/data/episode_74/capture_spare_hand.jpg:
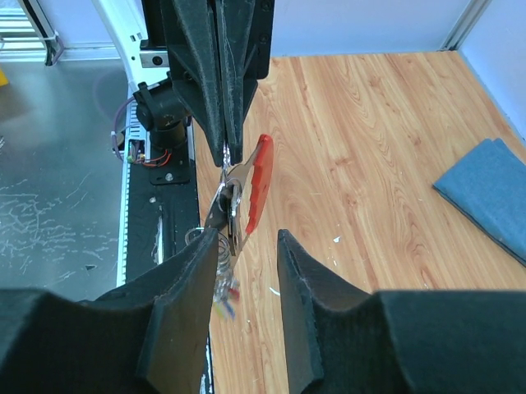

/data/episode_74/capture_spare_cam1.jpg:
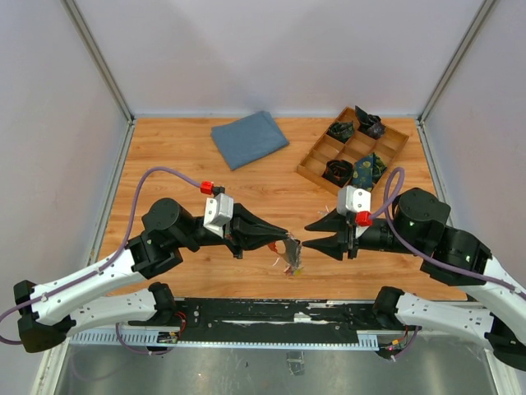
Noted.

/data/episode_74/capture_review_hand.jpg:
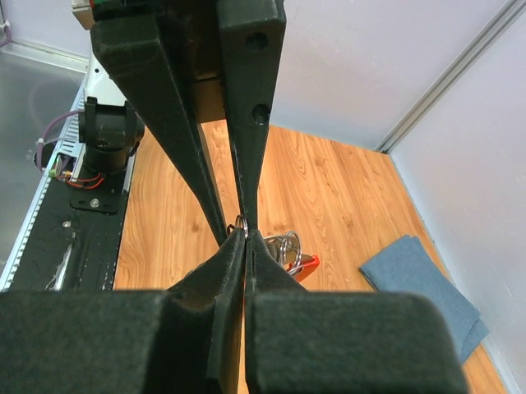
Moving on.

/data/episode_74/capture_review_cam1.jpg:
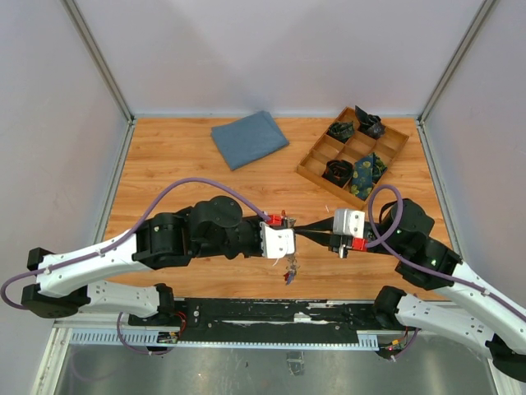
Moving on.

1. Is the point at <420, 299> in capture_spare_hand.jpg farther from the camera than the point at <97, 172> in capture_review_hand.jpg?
no
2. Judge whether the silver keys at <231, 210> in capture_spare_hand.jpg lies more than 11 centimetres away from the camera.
yes
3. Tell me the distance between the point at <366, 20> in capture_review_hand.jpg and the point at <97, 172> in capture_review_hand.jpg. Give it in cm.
64.7 centimetres
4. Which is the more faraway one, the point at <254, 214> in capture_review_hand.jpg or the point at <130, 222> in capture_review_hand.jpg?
the point at <130, 222> in capture_review_hand.jpg
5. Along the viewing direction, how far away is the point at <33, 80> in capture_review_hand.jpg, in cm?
62.3 centimetres
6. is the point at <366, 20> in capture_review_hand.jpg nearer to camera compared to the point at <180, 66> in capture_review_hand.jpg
no
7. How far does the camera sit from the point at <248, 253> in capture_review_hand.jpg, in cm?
11.3 centimetres
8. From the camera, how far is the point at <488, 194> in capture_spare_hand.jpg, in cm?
59.8 centimetres
